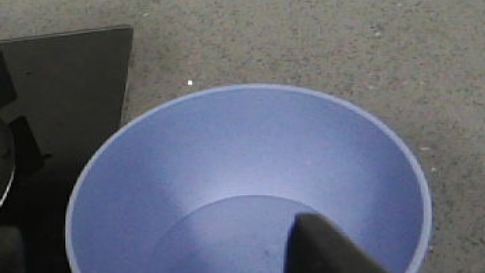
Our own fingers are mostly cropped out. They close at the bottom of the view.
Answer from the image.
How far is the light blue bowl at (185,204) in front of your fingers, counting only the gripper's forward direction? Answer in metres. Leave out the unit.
0.213

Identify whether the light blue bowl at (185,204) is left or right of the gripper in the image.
right

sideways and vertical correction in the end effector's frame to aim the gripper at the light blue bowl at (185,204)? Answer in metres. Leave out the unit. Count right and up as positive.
0.018, -0.113

